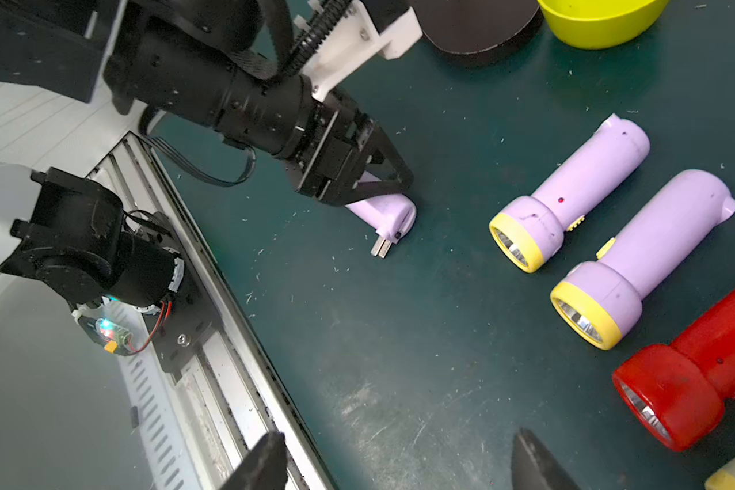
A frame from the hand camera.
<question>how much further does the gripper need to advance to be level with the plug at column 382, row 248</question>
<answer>0.239 meters</answer>
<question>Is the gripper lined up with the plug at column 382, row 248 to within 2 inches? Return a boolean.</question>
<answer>False</answer>
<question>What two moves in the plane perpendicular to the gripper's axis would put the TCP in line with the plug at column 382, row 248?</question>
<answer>0.010 meters to the left, 0.076 meters down</answer>
